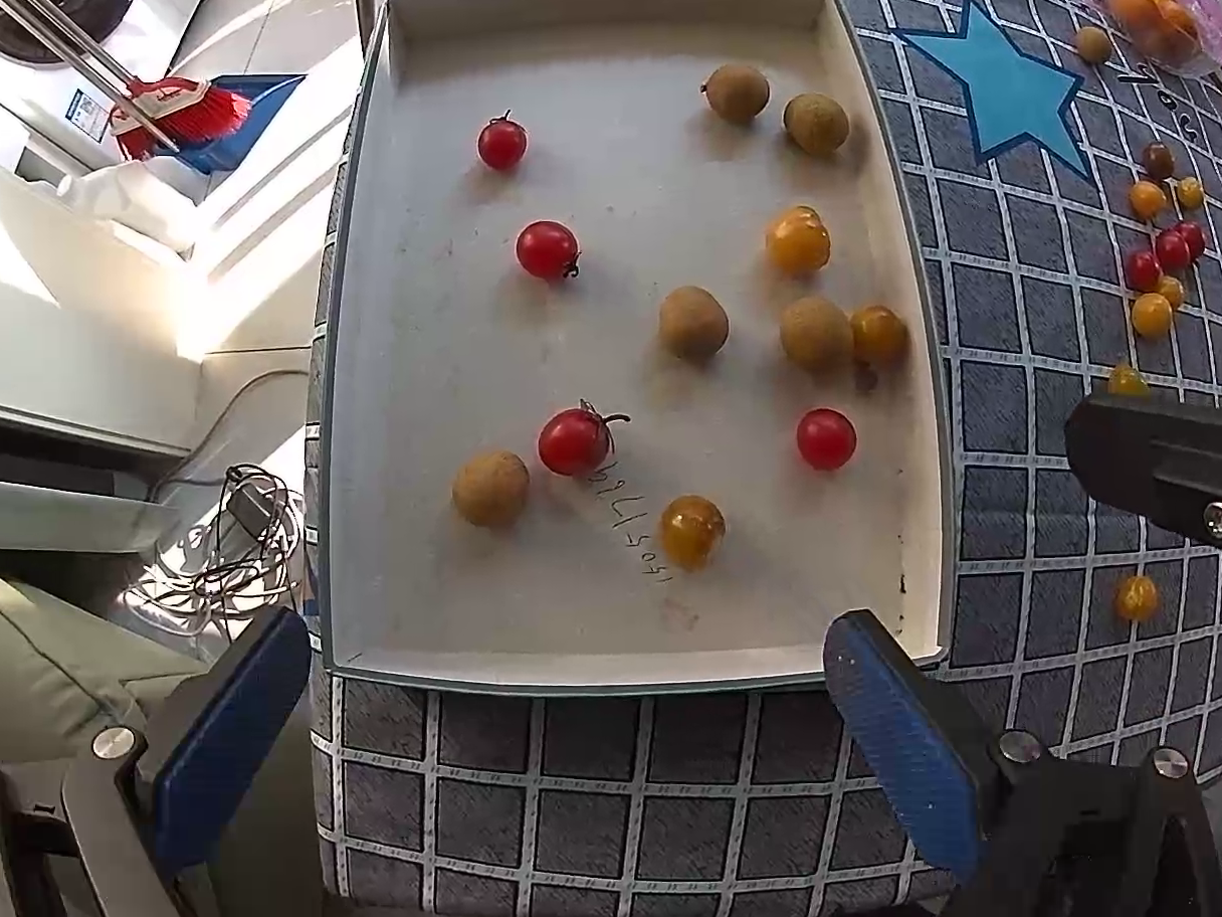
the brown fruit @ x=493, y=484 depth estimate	20.3 cm
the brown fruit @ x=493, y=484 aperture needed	2.5 cm
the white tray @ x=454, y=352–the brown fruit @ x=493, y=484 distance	6.0 cm
